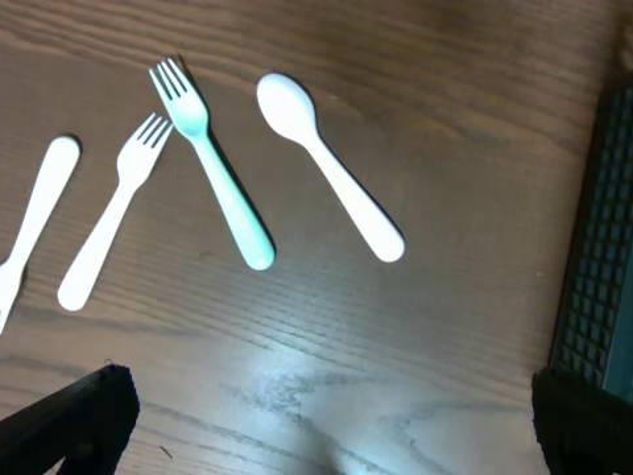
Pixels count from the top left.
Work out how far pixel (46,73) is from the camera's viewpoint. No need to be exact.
320 mm

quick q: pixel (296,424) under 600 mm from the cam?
yes

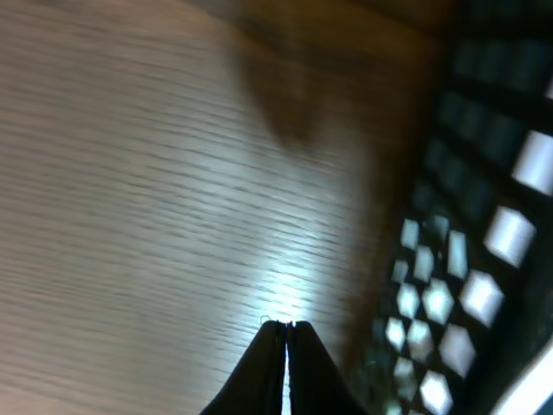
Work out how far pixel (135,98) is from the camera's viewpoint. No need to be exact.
121 mm

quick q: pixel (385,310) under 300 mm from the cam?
yes

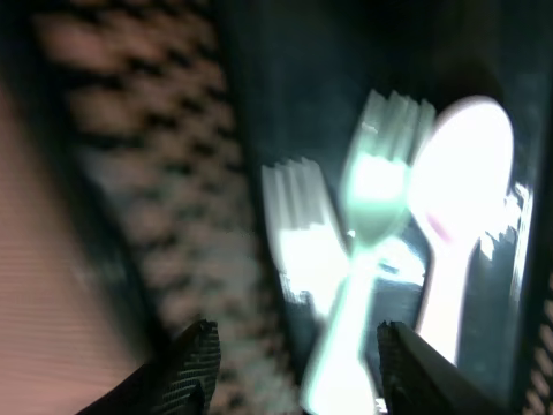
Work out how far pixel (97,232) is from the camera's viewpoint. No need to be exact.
186 mm

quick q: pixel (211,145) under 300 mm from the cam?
yes

